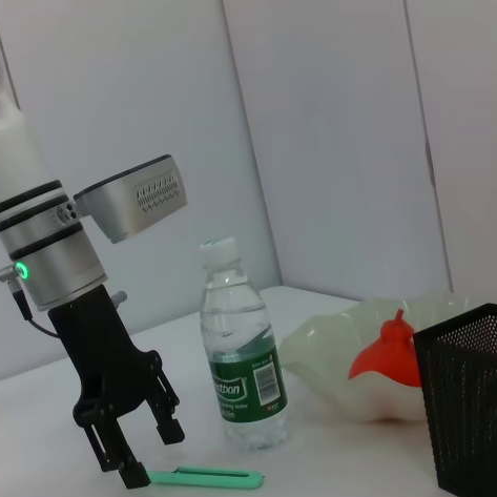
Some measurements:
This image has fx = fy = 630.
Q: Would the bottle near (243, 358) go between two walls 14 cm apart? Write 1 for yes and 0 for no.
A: 1
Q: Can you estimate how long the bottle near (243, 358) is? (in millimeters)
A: 177
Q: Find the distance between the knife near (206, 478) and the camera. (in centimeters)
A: 49.8
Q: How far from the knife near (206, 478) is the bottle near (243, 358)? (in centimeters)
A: 9.6
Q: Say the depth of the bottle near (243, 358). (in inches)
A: 20.3
